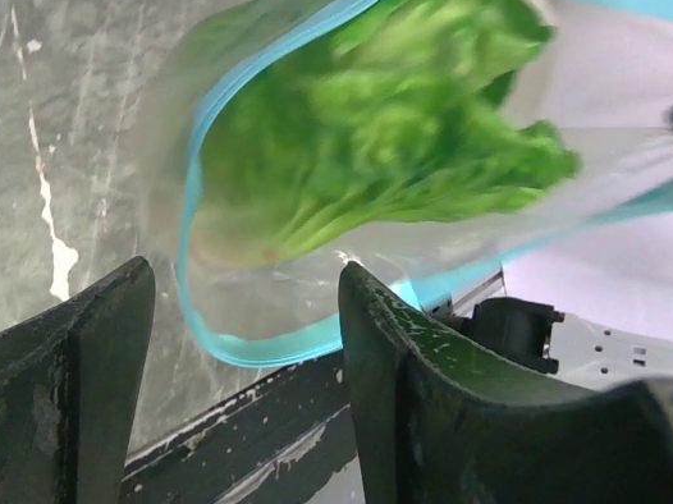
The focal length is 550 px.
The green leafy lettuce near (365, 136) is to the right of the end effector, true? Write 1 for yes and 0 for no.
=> 1
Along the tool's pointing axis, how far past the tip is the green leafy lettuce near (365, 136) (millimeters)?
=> The green leafy lettuce near (365, 136): 36 mm.
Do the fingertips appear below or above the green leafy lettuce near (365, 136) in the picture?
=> In the picture, the fingertips are below the green leafy lettuce near (365, 136).
